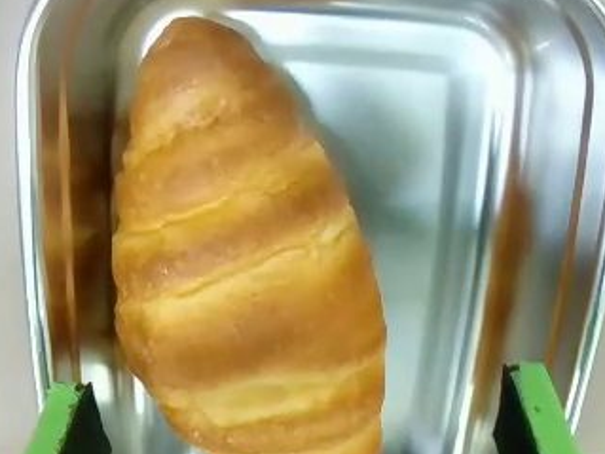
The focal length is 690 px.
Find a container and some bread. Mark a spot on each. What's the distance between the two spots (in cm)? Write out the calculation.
Container: at (564, 61), depth ≈ 14.8 cm
Bread: at (243, 268), depth ≈ 15.3 cm
Gap across the image ≈ 8.9 cm
Depth gap = 15.3 - 14.8 = 0.5 cm
Distance = √(gap across the image² + depth gap²) = √(8.9² + 0.5²) = 8.9 cm
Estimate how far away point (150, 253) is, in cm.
15.6
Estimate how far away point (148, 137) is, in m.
0.156
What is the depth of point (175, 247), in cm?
15.3
